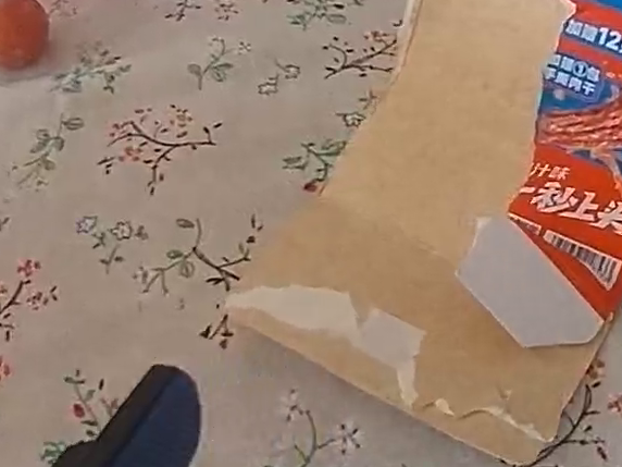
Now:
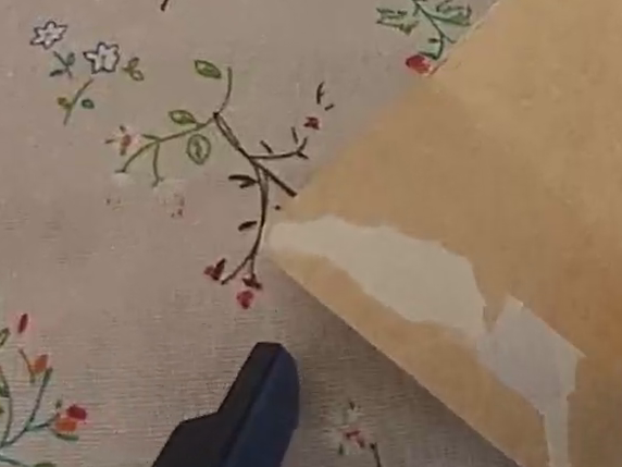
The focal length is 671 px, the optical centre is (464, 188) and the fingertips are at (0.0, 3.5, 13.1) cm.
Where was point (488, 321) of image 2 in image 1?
[359, 323]
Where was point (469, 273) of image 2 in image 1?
[347, 299]
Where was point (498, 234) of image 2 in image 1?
[367, 273]
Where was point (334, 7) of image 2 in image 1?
[255, 165]
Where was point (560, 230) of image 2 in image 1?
[413, 262]
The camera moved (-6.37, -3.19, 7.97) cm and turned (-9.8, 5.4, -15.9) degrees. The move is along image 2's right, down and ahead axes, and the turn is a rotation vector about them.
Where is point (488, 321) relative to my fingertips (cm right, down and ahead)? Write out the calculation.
In image 1: (359, 323)
Lens distortion: small
Without the rotation = (359, 323) rotated by (9.8, -5.4, 15.9) degrees = (278, 167)
Shift in x = 278 − 488 = -210 px
Pixels from centre = 278 − 464 = -186 px
Depth = (focal length × move right − pixels from centre × move ahead) ÷ shift = (671 × (-6.37) − (-186) × 7.97) ÷ (-210) = (-4274.27 − (-1482.42)) ÷ (-210) = -2791.85 ÷ (-210) = 13.3 cm
Right of the camera = (x − centre x) × depth ÷ focal length = (488 − 464) × 13.3 ÷ 671 = 0.5 cm
Down from the camera = (y − centre y) × depth ÷ focal length = (321 − 188) × 13.3 ÷ 671 = 2.6 cm
Offset = (right, down, depth) − fingertips = (0.5, 2.6, 13.3) − (0.0, 3.5, 13.1) = (0.5, -0.9, 0.2) cm
If I closed now, would that point be between the fingertips? yes
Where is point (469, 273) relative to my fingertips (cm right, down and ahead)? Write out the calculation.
In image 1: (347, 299)
Lens distortion: small
Without the rotation = (347, 299) rotated by (9.8, -5.4, 15.9) degrees = (272, 140)
Shift in x = 272 − 469 = -197 px
Pixels from centre = 272 − 464 = -192 px
Depth = (focal length × move right − pixels from centre × move ahead) ÷ shift = (671 × (-6.37) − (-192) × 7.97) ÷ (-197) = (-4274.27 − (-1530.24)) ÷ (-197) = -2744.03 ÷ (-197) = 13.9 cm
Right of the camera = (x − centre x) × depth ÷ focal length = (469 − 464) × 13.9 ÷ 671 = 0.1 cm
Down from the camera = (y − centre y) × depth ÷ focal length = (273 − 188) × 13.9 ÷ 671 = 1.8 cm
Offset = (right, down, depth) − fingertips = (0.1, 1.8, 13.9) − (0.0, 3.5, 13.1) = (0.1, -1.7, 0.8) cm
If I closed now, would that point be between the fingertips? maybe
